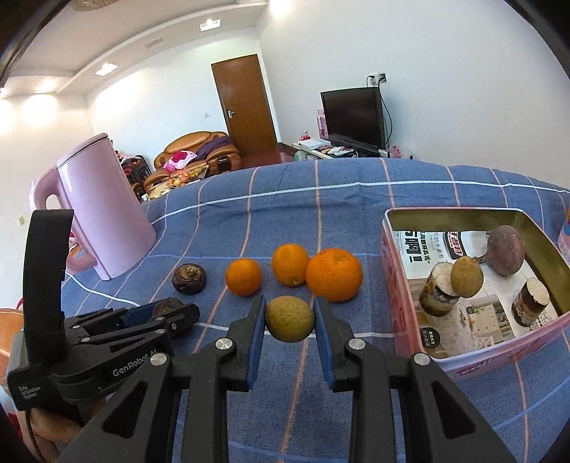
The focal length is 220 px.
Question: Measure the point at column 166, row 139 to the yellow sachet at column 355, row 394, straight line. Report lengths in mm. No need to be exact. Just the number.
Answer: no yellow sachet visible

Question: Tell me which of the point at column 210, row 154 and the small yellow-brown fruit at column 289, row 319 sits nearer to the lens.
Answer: small yellow-brown fruit at column 289, row 319

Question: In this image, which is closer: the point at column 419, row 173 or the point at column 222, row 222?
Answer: point at column 419, row 173

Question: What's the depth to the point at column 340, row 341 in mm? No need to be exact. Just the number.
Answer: 81

